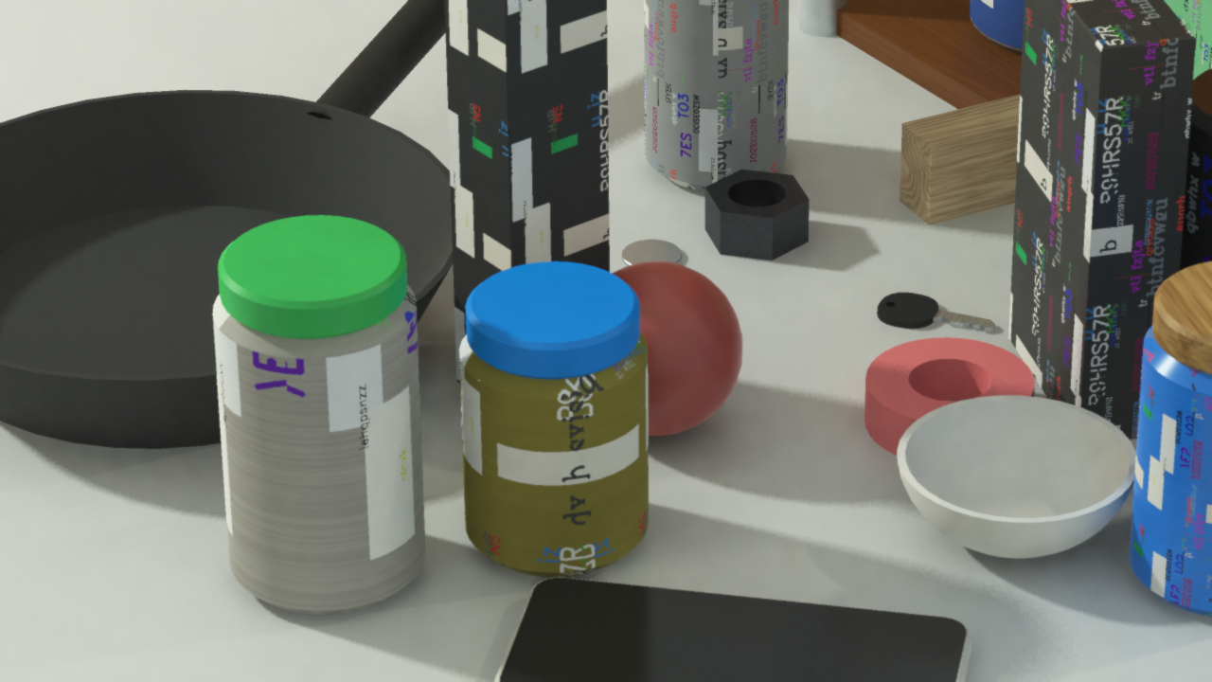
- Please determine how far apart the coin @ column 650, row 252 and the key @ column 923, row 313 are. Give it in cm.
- It's about 12 centimeters.
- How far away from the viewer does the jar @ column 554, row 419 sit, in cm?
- 144 centimeters or so.
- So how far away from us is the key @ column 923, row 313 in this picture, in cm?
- I'd say 164 centimeters.
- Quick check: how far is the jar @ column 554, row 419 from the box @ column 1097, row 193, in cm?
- About 22 centimeters apart.
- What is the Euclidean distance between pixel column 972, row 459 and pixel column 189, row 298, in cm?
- About 34 centimeters.
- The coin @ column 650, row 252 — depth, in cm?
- 169 centimeters.
